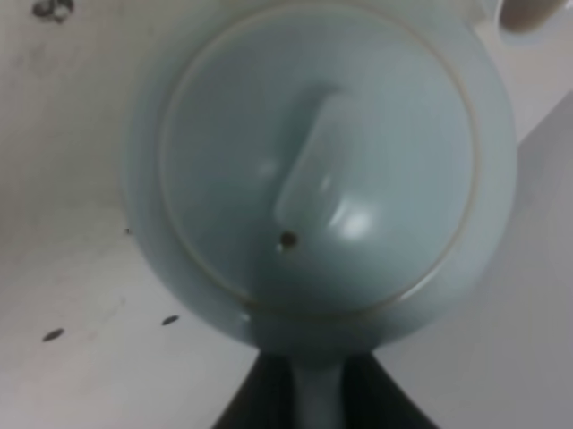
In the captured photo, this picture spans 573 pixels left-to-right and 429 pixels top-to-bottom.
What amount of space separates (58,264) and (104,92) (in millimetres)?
89

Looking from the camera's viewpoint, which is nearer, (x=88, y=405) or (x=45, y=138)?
(x=45, y=138)

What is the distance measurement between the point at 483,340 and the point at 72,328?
0.305 metres

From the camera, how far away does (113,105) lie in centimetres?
19.4

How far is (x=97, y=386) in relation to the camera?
0.333 meters

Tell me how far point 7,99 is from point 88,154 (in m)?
0.037

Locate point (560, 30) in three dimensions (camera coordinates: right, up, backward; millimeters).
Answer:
(159, 108, -322)

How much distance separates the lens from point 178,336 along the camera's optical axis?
0.343 metres

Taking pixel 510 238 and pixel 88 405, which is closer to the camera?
pixel 88 405

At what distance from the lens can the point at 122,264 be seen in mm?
261

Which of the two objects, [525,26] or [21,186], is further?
[525,26]

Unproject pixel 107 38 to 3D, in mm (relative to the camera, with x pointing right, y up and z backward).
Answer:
(-58, 56, -175)

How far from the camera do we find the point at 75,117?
0.623ft

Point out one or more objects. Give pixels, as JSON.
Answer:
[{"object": "knob", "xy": [313, 171]}, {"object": "blue porcelain teapot", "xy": [313, 117]}]

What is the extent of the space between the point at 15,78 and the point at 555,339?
0.392 m

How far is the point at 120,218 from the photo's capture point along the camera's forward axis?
23.7 centimetres

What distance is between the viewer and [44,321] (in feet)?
0.856

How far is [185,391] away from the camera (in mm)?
411
